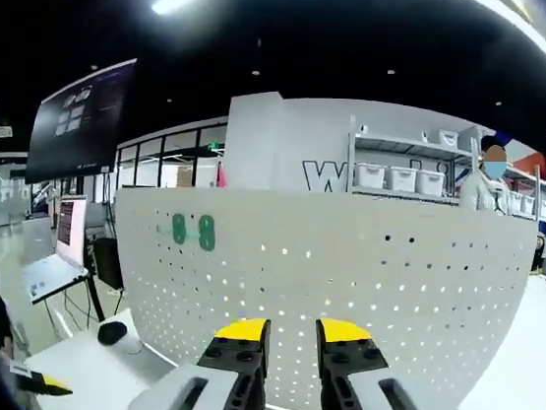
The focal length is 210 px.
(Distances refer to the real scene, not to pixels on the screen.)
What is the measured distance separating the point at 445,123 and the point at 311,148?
6.736ft

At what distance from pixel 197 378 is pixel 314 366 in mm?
236

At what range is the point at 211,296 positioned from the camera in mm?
256

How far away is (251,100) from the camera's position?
287.1 centimetres

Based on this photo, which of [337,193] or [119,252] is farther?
[119,252]

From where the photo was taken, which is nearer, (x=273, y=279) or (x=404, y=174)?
(x=273, y=279)

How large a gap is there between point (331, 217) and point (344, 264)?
50mm

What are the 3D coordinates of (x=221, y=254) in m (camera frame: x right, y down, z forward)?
(-0.063, 0.060, 0.245)

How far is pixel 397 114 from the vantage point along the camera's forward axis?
7.478 ft

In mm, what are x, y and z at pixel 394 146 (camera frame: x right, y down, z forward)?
(1365, -702, 2033)

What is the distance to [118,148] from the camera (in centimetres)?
449.9

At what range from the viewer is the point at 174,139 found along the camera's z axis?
13.223 ft

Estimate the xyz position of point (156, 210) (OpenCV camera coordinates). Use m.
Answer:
(-0.181, 0.005, 0.288)

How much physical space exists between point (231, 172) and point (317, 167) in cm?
119.1

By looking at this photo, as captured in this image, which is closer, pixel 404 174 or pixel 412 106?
pixel 404 174

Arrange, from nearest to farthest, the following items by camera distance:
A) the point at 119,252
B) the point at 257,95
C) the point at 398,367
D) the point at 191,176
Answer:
1. the point at 398,367
2. the point at 119,252
3. the point at 257,95
4. the point at 191,176

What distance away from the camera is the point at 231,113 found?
2.945 metres

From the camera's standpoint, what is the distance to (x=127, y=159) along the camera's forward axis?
4.390 m

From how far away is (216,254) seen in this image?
248 mm

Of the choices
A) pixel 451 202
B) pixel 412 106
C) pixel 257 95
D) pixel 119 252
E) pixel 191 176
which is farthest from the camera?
pixel 191 176

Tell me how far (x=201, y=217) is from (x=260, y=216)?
83 millimetres

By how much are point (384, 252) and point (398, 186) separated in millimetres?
2043

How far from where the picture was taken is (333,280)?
0.199 metres
